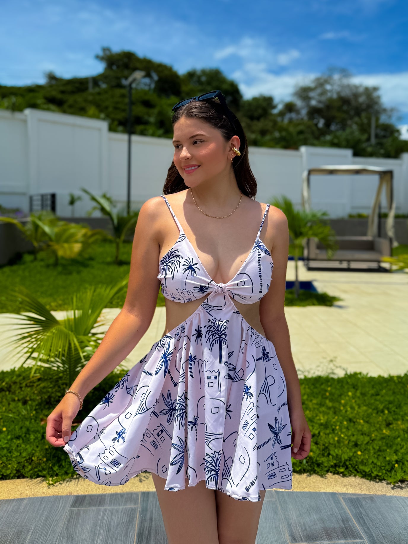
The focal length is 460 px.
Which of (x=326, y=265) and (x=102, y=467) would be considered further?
(x=326, y=265)

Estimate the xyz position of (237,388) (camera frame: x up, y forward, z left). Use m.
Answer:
(-0.34, 1.34, -0.10)

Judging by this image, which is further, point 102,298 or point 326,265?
point 326,265

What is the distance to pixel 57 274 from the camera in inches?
379

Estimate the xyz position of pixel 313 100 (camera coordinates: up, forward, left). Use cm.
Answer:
(1588, 4272, -1014)

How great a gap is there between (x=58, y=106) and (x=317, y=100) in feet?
78.0

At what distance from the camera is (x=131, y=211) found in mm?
12203

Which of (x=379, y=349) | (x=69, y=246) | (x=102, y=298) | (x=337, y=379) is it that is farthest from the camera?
(x=69, y=246)

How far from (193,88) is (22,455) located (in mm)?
38731

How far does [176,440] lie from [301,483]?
5.48ft

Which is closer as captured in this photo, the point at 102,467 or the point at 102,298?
the point at 102,467

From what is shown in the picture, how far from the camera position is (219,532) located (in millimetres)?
1354

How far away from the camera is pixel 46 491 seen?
2529 mm

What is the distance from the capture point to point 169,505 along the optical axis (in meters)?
1.30

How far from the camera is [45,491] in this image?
2.54 m

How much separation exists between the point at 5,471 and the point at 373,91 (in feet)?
154

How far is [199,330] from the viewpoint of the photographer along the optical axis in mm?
1347

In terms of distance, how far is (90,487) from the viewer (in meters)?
2.59

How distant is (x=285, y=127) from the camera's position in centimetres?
3478

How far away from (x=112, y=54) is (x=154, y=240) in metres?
42.1

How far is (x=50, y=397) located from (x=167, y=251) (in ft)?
9.01

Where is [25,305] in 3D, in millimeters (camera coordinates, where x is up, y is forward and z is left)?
(-234, 3266, 1260)

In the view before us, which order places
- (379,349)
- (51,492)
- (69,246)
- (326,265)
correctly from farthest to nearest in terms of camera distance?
(326,265)
(69,246)
(379,349)
(51,492)
